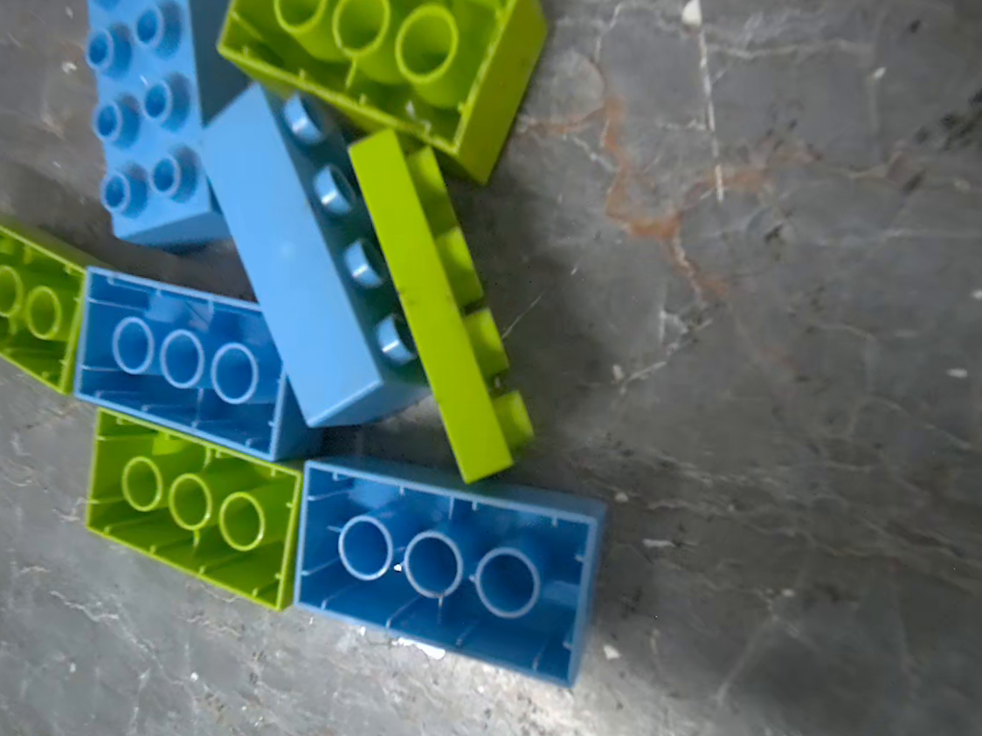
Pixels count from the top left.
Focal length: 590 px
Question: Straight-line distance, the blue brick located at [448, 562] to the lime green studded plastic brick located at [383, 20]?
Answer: 10.5 centimetres

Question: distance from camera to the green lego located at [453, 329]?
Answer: 10.8 centimetres

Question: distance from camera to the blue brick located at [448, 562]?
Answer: 12.8 centimetres

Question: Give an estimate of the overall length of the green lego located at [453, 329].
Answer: 6.3 centimetres

